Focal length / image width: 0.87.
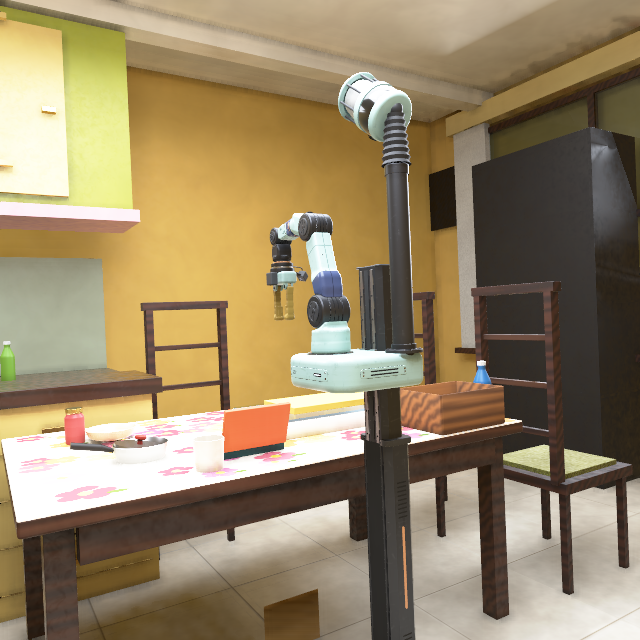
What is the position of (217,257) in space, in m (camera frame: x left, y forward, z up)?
(0.805, 4.410, 0.491)

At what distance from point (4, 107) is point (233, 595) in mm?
2700

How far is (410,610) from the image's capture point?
4.726 ft

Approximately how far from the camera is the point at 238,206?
14.792ft

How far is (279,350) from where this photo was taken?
4.680m

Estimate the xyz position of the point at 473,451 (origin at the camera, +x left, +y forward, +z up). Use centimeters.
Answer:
(-55.5, 203.2, -47.6)

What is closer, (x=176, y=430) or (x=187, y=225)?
(x=176, y=430)

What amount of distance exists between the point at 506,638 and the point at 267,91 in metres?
4.165

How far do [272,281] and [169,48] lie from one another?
270.1cm

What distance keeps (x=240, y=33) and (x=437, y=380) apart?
355.7 cm

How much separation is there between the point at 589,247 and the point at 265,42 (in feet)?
8.241

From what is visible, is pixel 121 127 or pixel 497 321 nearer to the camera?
pixel 121 127

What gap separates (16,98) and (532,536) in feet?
11.659

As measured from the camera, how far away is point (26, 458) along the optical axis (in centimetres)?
185.5

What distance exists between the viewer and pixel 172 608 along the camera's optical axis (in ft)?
7.594

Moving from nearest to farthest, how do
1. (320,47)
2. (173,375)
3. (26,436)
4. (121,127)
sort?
(26,436) < (121,127) < (320,47) < (173,375)

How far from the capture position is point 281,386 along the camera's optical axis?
4.685 m

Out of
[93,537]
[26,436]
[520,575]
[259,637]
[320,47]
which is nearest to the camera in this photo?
[93,537]

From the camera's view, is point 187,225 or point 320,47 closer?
point 320,47

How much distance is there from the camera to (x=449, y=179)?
17.465ft

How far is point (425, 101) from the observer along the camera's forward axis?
4.665 m

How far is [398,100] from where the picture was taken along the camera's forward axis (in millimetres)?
1312

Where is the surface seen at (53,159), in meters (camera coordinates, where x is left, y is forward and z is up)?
(1.464, 3.083, 0.881)
